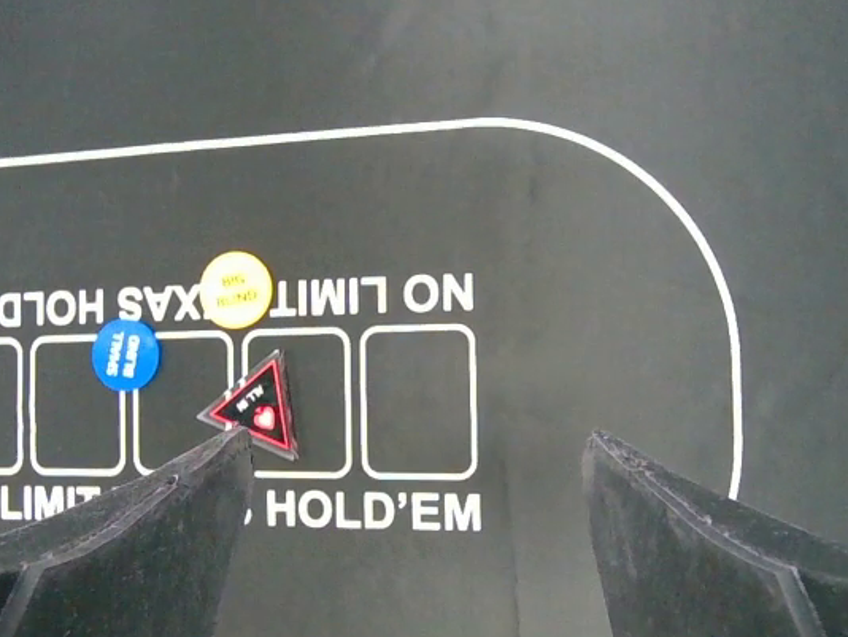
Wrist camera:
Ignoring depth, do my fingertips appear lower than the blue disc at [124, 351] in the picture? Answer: yes
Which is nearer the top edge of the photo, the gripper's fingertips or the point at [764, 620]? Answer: the gripper's fingertips
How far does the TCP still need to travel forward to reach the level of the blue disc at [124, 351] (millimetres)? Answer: 194 mm
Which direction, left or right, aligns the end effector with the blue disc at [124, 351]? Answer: left
